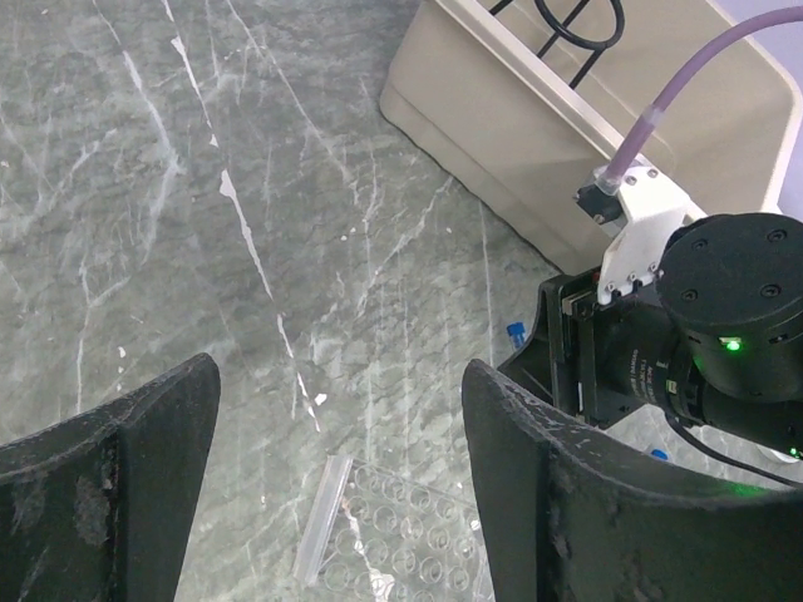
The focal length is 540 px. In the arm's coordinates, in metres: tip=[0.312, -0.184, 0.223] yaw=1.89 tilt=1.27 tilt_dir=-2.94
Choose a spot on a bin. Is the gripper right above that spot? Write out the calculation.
Bin: pixel (520, 132)
Spot straight below the gripper: (228, 444)
Gap right in the image ≈ 0.162 m
Gap up in the image ≈ 0.206 m
Image right, in the arm's axes = (cos(yaw), sin(yaw)) = (cos(1.89), sin(1.89)) = (-0.314, 0.949)
Image up, in the arm's axes = (-sin(yaw), cos(yaw)) = (-0.949, -0.314)
Move = gap right × image right + gap up × image up = 0.162 × (-0.314, 0.949) + 0.206 × (-0.949, -0.314) = (-0.246, 0.089) m
Goal = tip + move = (0.312, -0.184) + (-0.246, 0.089) = (0.066, -0.095) m
Length of the move = √((-0.246)² + 0.089²) = 0.262 m
Lined up (within 0.02 m)? 0.262 ≥ 0.02, so no
